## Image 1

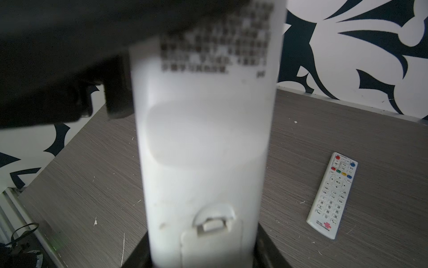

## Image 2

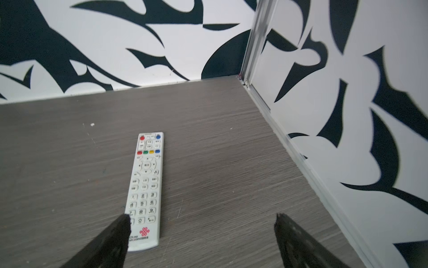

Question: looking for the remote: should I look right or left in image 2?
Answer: left

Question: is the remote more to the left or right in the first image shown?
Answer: right

